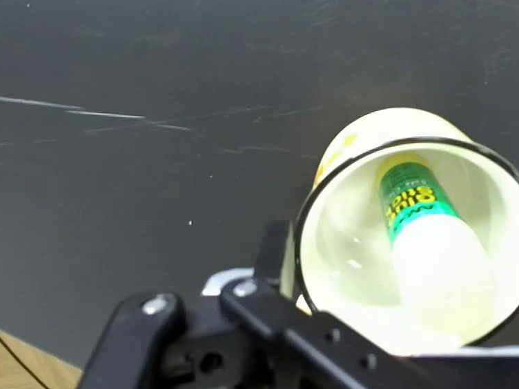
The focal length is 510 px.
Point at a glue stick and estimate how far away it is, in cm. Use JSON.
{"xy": [442, 270], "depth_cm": 16.1}
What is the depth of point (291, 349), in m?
0.09
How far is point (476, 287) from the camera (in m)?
0.16
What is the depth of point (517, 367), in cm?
9.3
